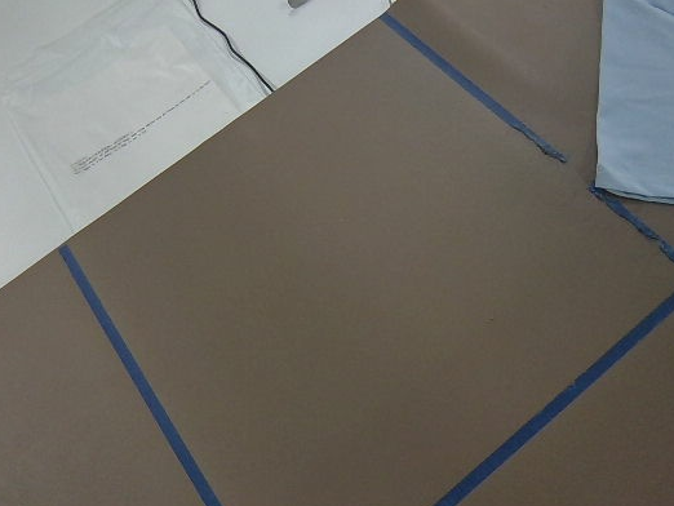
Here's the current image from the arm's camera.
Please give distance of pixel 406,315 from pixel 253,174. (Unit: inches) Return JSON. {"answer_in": 8.1}
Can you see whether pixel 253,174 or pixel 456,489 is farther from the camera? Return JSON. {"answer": "pixel 253,174"}
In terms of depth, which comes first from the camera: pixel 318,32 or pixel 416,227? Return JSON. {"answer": "pixel 416,227"}
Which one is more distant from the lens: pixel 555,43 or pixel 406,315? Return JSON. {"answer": "pixel 555,43"}
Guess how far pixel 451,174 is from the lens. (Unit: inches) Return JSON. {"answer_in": 21.2}
